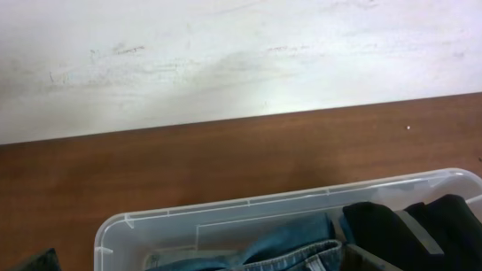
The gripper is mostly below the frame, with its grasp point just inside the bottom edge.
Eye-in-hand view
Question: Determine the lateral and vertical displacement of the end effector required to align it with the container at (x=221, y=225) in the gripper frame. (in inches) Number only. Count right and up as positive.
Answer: [0.9, -5.1]

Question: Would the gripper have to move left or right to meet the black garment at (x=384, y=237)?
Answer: right

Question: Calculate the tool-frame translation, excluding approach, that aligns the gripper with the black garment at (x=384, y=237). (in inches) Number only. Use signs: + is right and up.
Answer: [6.9, -4.5]

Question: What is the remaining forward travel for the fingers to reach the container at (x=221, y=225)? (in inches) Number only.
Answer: 7.1

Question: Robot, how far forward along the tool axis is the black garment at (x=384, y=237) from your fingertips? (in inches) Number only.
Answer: 5.6

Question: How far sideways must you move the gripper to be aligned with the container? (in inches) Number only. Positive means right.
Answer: 0.9

